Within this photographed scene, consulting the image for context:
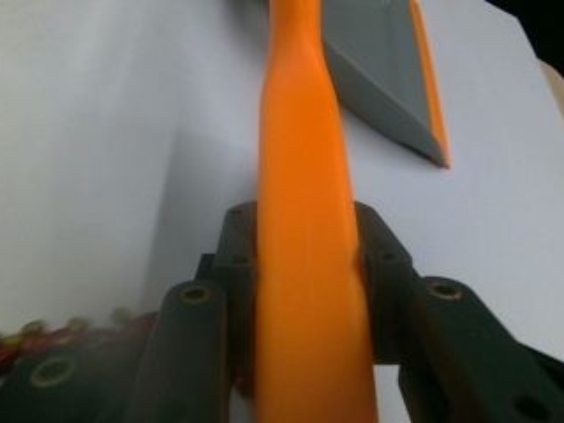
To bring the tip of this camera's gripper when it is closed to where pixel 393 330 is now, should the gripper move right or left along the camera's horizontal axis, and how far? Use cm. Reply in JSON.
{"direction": "right", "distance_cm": 2.0}

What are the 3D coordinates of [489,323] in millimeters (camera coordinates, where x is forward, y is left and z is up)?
(63, -33, -18)

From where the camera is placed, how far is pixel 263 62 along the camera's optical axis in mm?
204

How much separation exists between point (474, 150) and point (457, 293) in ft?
0.705

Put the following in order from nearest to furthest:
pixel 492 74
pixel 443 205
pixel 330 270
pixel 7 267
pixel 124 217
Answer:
1. pixel 330 270
2. pixel 7 267
3. pixel 124 217
4. pixel 443 205
5. pixel 492 74

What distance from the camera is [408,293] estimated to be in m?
0.075

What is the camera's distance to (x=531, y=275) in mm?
218

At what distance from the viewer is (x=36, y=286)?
107mm

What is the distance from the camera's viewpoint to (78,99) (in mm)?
143

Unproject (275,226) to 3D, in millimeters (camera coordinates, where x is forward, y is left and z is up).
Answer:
(87, 2, -3)

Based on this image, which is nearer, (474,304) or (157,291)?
(474,304)

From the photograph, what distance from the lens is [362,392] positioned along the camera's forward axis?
6.8cm

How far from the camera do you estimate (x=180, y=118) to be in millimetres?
160

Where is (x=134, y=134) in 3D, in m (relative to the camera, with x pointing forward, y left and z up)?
(0.146, 0.058, 0.030)

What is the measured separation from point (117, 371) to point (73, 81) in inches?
5.00

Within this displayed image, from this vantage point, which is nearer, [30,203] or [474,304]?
[474,304]

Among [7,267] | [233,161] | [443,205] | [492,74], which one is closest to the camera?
[7,267]

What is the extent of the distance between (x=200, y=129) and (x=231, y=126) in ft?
0.051

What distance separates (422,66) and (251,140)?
0.163m

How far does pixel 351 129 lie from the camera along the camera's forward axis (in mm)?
209

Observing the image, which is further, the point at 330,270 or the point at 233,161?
the point at 233,161

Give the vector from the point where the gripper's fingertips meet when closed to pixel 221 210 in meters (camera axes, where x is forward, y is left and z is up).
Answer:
(0.035, 0.027, 0.009)

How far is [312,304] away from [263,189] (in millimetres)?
31

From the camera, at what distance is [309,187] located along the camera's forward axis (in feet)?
0.298

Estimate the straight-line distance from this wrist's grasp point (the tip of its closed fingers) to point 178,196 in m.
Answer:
0.053

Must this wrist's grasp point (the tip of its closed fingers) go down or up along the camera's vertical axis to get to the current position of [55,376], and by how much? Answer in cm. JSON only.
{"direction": "down", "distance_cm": 1.7}

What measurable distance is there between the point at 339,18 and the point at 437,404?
0.253 meters
